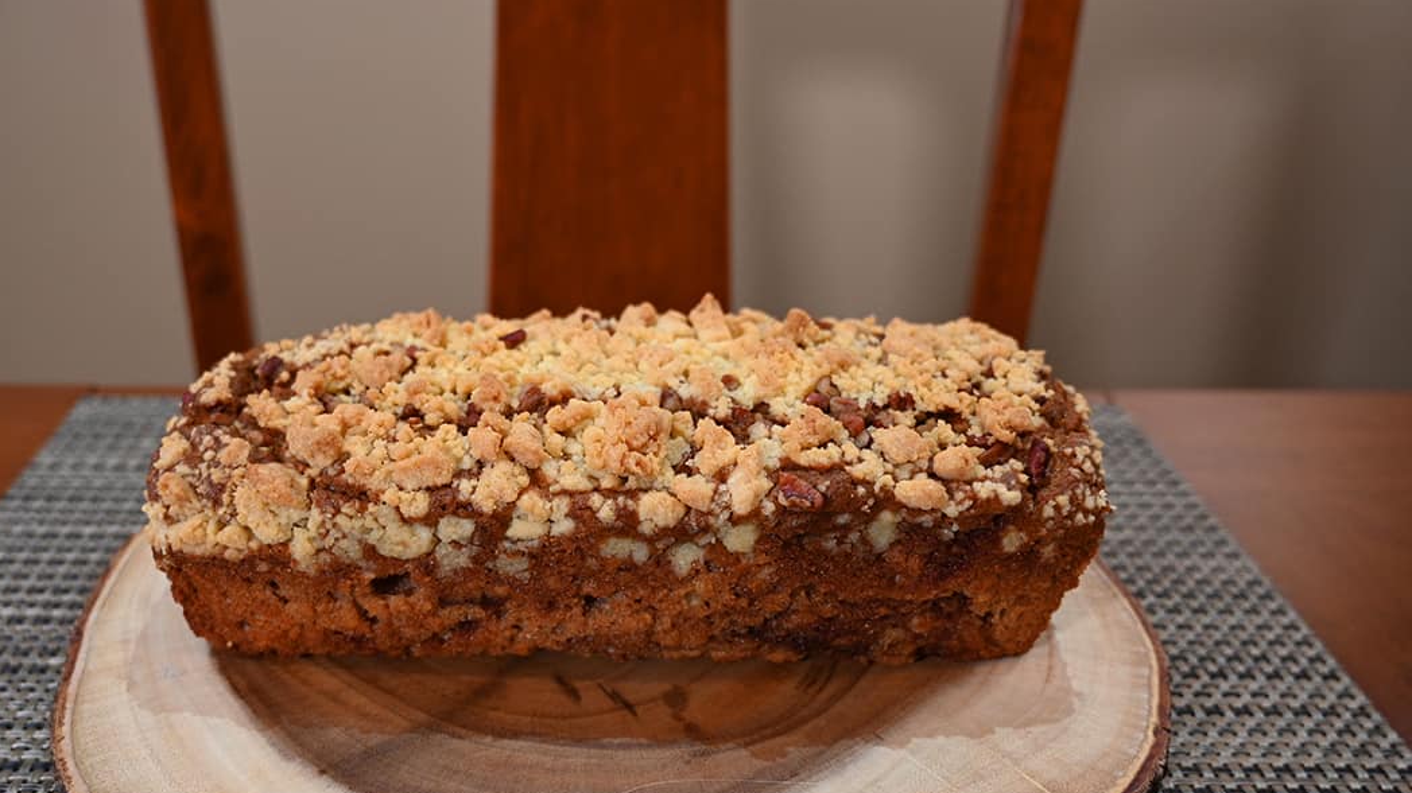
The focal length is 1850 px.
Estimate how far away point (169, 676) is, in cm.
46.6
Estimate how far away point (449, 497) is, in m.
0.44
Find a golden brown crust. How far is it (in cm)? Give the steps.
Pixel: (625, 486)
Endpoints: (152, 493), (1097, 479)
Apparent size = sqrt((1097 - 152)^2 + (493 - 479)^2) = 945 px
Actual size ≈ 23.3 cm
Distance from the camera = focal length * actual size / apparent size = 1850 * 23.3 / 945 = 45.6 cm
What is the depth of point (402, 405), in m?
0.47
